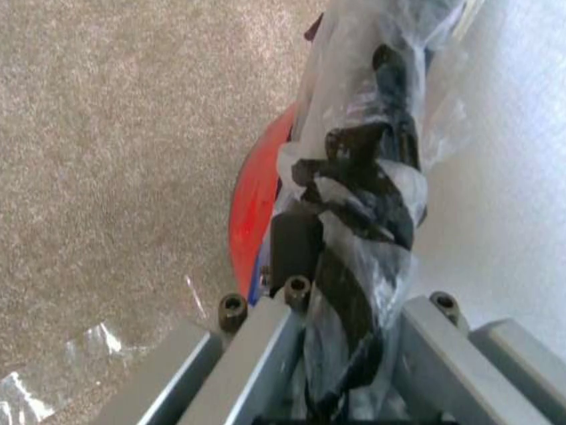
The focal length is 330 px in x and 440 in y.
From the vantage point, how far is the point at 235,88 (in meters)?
0.444

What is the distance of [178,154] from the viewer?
39.5cm

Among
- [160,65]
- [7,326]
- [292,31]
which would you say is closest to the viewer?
[7,326]

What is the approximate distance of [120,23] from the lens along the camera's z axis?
404mm

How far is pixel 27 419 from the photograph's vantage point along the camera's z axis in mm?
303

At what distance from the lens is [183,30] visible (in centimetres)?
43.4

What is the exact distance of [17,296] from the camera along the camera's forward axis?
0.312 metres

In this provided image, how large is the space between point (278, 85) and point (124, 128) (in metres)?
0.214

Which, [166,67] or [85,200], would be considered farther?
[166,67]

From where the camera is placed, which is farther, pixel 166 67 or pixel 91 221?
pixel 166 67

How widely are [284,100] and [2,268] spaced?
0.357 m

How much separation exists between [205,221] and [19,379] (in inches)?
8.24

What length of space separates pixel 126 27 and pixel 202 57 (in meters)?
0.096

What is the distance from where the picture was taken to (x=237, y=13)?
0.470 m

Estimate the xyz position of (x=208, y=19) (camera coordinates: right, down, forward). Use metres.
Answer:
(-0.104, -0.202, 0.451)

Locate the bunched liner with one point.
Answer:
(357, 219)

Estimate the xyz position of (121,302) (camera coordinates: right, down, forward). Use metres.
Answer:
(-0.172, 0.072, 0.347)

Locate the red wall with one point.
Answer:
[254, 213]

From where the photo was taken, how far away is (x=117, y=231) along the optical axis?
35.5cm
